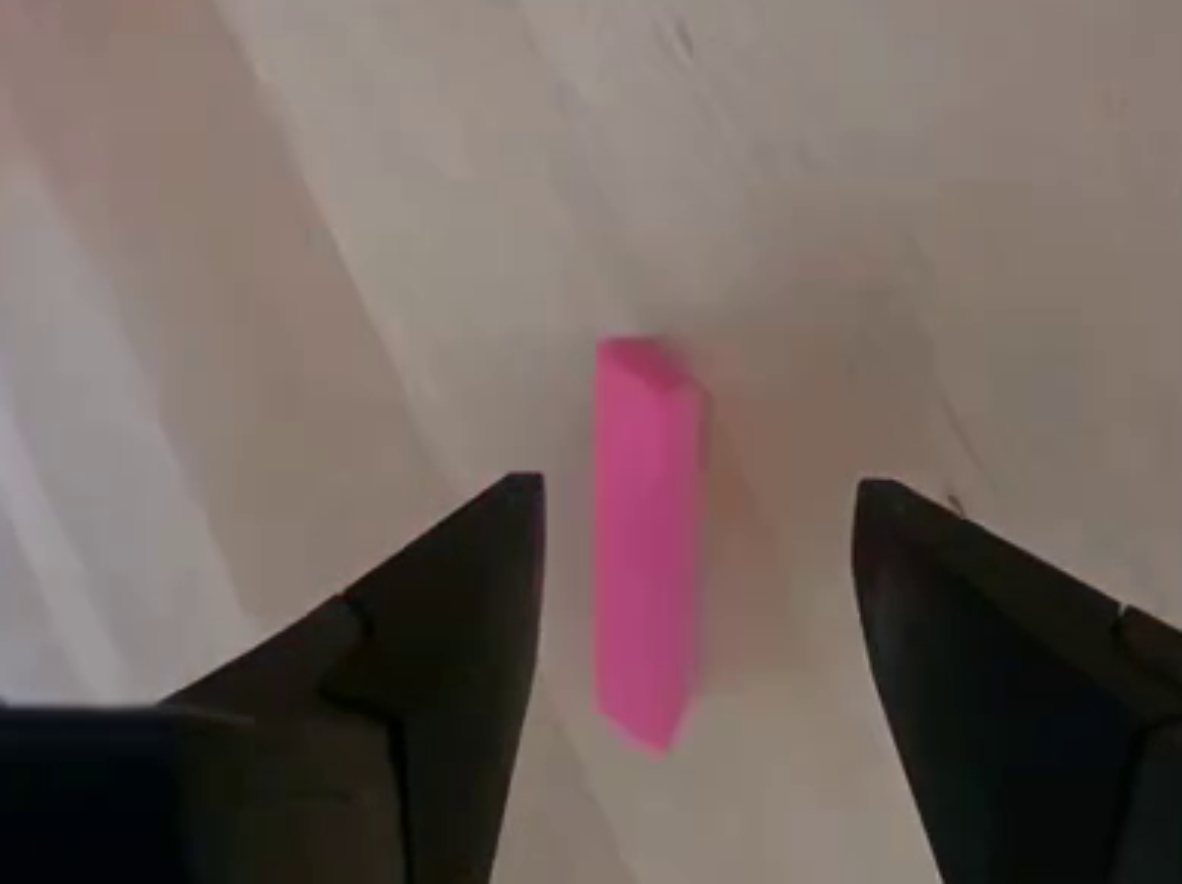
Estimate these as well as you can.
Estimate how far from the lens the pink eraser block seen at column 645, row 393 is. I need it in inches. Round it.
Approximately 6in
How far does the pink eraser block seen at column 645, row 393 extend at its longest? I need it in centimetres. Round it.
Approximately 6cm
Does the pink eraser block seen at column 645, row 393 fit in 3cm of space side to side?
Yes
